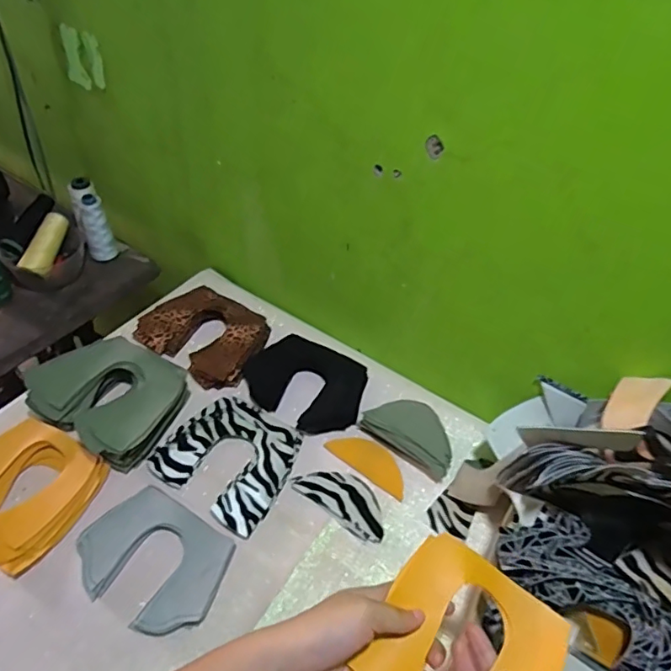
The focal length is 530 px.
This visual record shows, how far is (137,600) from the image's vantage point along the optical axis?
1.770ft

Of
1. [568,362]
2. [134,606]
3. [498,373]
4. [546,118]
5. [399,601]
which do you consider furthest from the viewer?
[498,373]

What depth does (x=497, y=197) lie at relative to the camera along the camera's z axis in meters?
0.55

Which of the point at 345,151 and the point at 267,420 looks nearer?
the point at 345,151

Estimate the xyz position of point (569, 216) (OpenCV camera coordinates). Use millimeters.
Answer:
(224, -114, 513)

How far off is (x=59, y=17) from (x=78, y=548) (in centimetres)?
73.2

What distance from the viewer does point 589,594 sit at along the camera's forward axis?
1.545ft

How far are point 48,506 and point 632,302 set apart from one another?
650 mm

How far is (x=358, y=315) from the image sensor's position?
0.76 meters

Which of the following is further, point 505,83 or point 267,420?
point 267,420

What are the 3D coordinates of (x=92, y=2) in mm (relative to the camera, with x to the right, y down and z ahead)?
(-333, -456, 729)

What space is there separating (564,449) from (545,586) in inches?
4.87

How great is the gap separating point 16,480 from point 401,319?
504 mm

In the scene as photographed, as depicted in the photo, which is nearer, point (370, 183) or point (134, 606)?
point (134, 606)

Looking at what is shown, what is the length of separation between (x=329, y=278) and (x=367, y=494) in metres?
0.29

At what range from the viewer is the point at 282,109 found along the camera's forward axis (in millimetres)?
632

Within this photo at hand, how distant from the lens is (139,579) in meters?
0.55

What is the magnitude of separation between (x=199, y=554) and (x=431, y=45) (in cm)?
55.6

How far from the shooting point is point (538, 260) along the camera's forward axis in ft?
1.83

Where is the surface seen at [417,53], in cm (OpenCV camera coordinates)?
(7.6, -26.4, 50.0)

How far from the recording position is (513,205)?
54.2 centimetres

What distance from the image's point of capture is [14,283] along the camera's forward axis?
0.82 m

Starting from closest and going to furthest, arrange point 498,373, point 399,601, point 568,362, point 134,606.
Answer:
point 399,601 < point 134,606 < point 568,362 < point 498,373
